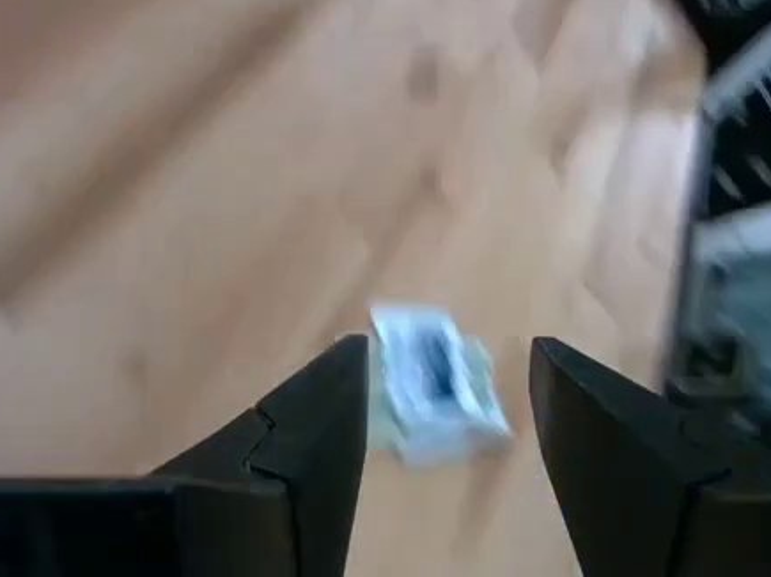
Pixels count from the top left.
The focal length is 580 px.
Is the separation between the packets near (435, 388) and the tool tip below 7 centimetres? No
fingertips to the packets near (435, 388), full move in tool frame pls Right: 0.7 centimetres; down: 8.7 centimetres; forward: 12.9 centimetres
